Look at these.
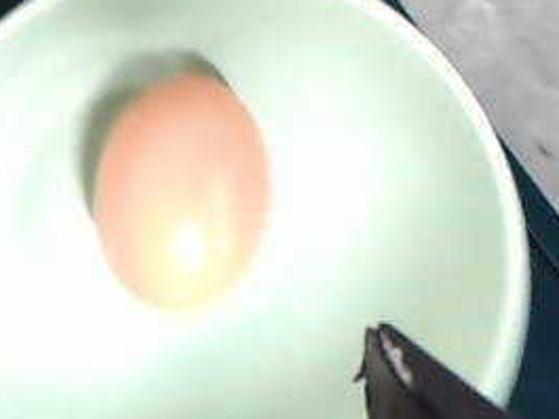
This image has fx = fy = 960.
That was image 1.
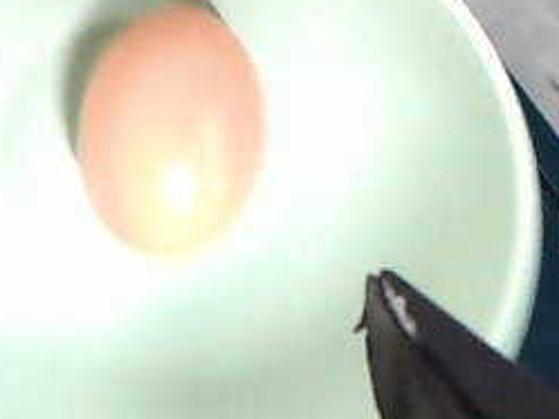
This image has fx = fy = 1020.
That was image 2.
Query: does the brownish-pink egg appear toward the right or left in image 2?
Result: Left.
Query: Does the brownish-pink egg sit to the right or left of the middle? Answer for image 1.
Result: Left.
